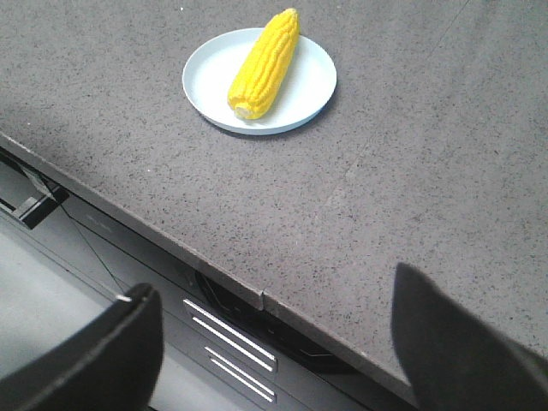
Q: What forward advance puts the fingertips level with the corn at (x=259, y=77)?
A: 0.38 meters
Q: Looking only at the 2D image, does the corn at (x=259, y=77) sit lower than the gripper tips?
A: no
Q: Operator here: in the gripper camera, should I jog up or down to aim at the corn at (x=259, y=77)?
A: up
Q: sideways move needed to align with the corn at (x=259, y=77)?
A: 0.02 meters to the left
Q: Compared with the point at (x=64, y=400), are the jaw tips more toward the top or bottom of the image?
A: top
